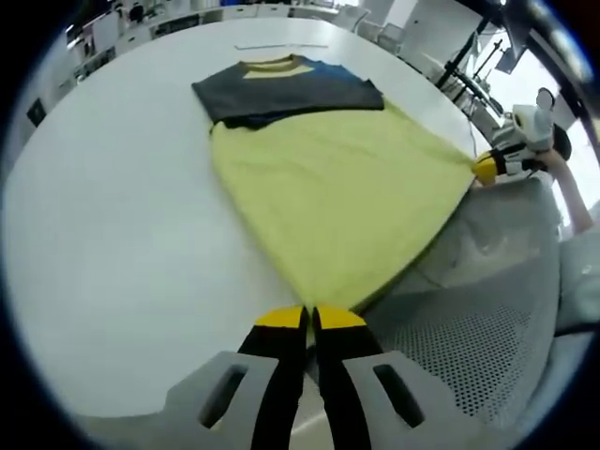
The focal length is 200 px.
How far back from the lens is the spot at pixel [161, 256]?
Looks like 5.6 in.
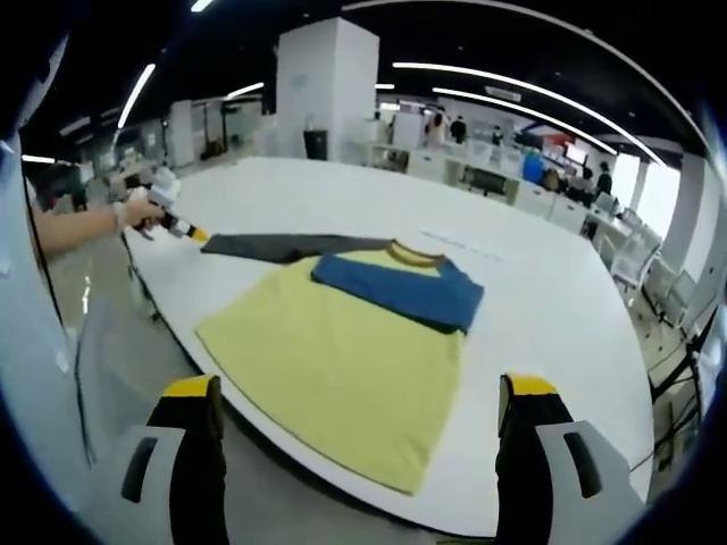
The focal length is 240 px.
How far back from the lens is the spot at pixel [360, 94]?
Looks like 103.6 in.
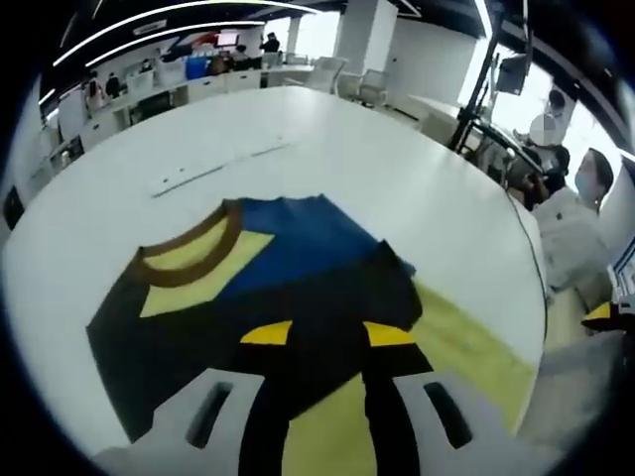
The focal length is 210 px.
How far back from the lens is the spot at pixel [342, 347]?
Looks like 5.9 in.
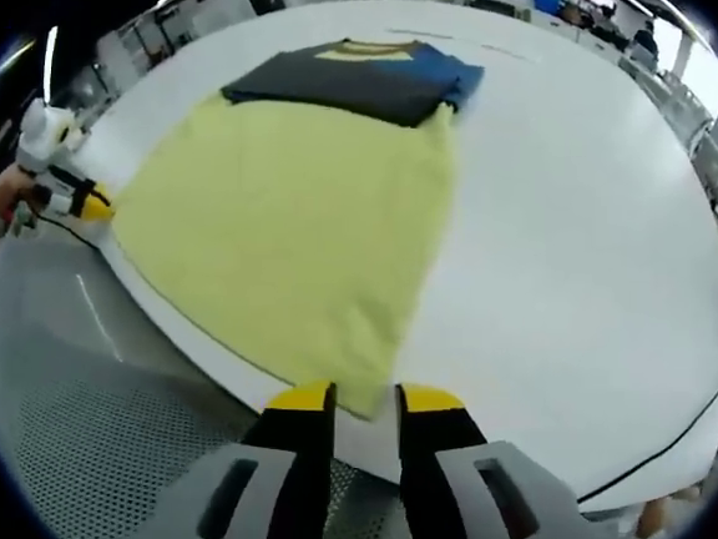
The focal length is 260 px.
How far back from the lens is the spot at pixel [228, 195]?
Looks like 7.4 in.
